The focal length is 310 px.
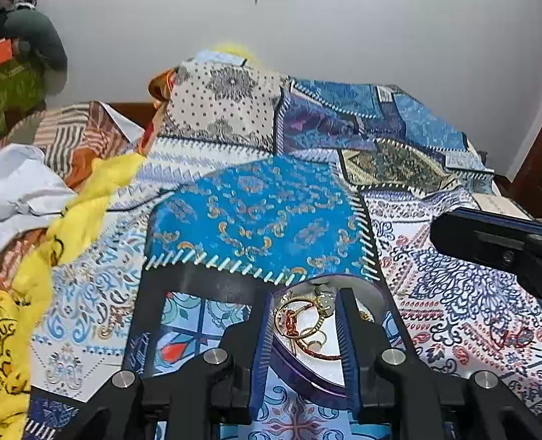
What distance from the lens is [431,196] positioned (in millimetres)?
380

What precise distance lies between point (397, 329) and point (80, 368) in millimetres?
268

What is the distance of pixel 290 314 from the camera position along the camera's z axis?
0.698 feet

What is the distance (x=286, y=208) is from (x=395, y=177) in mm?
236

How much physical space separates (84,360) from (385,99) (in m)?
0.88

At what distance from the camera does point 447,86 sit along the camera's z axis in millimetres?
1408

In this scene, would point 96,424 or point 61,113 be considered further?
point 61,113

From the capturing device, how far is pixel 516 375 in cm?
15.3

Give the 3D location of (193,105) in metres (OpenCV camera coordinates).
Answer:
(-0.152, -0.218, 0.548)

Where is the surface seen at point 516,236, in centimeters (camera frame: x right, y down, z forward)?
(8.6, 0.6, 8.3)

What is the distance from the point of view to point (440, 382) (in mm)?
64

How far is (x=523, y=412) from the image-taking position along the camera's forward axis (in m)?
0.04

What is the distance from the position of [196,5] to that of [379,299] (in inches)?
55.79

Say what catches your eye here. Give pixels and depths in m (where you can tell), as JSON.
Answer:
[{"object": "round purple-rimmed box", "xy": [330, 391], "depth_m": 0.165}, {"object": "red bracelet", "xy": [511, 337]}]

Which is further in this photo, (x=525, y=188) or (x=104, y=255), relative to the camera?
(x=525, y=188)

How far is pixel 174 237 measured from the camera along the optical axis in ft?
0.86

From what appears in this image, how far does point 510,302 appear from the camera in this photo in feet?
0.70

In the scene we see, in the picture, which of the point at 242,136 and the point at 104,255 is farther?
the point at 242,136
